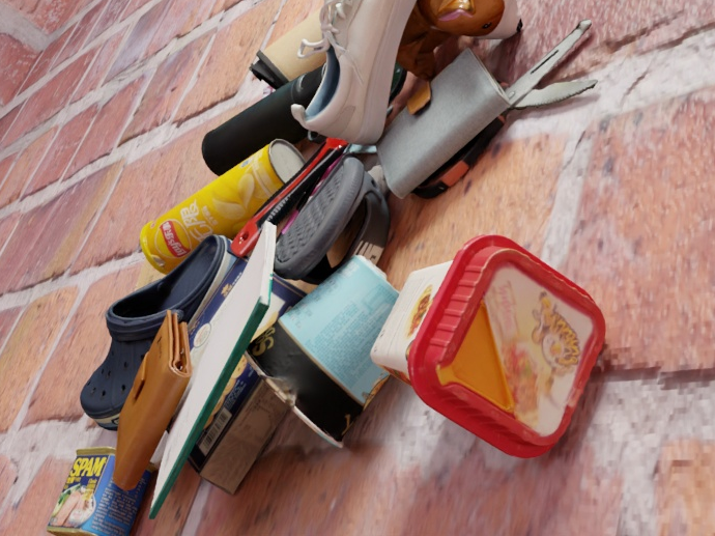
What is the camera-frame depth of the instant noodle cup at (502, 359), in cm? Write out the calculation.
Opposite edges: (406, 281), (582, 392)
True size across the view ≈ 13.7 cm
Size in pixels = √((582 - 406)² + (392 - 281)²) = 208 px
Focal length ≈ 950 px
Distance = focal length × true size / size in pixels = 950 × 13.7 / 208 = 62.6 cm
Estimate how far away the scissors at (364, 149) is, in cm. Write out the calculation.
Opposite edges: (389, 106), (388, 192)
True size across the view ≈ 9.4 cm
Size in pixels = √((389 - 388)² + (192 - 106)²) = 86 px
Distance = focal length × true size / size in pixels = 950 × 9.4 / 86 = 103.8 cm
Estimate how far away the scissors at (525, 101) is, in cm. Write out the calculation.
Opposite edges: (414, 193), (590, 21)
True size across the view ≈ 22.0 cm
Size in pixels = √((590 - 414)² + (193 - 21)²) = 246 px
Distance = focal length × true size / size in pixels = 950 × 22.0 / 246 = 85.0 cm
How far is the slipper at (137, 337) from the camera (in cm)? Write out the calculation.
Opposite edges: (216, 235), (86, 415)
True size across the view ≈ 24.1 cm
Size in pixels = √((216 - 86)² + (415 - 235)²) = 222 px
Distance = focal length × true size / size in pixels = 950 × 24.1 / 222 = 103.1 cm
